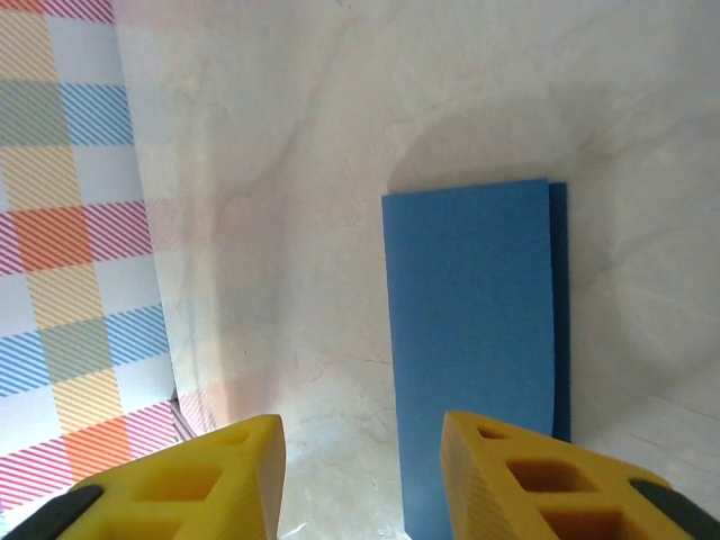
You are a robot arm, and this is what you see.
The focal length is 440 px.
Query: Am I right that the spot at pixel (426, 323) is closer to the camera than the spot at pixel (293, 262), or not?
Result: yes
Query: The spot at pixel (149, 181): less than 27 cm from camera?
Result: no
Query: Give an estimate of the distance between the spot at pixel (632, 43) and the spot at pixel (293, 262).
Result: Straight line: 23.3 cm.
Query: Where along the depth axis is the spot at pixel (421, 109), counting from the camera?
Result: It's about 19.6 cm away.
